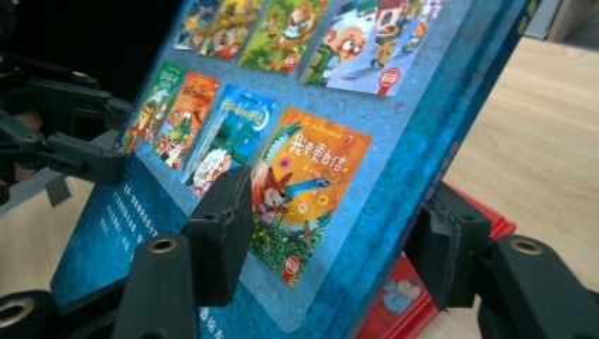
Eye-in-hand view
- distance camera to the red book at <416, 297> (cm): 17.2
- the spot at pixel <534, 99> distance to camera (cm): 29.8
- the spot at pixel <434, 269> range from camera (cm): 7.4
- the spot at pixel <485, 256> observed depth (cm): 6.9
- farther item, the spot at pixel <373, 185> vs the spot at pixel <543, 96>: spot at pixel <543, 96>
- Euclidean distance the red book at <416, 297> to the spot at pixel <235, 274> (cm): 13.3
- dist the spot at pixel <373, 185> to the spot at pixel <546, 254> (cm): 3.7
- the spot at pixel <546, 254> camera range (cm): 6.1
